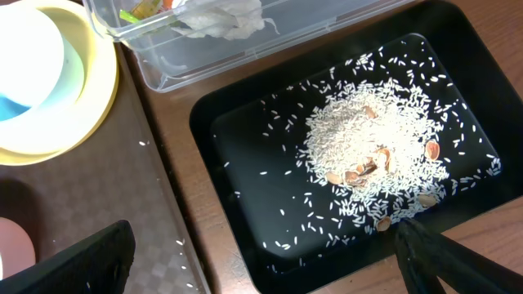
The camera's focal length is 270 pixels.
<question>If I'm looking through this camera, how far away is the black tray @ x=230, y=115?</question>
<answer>approximately 0.274 m</answer>
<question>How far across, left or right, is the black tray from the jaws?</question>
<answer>0.031 m to the left</answer>
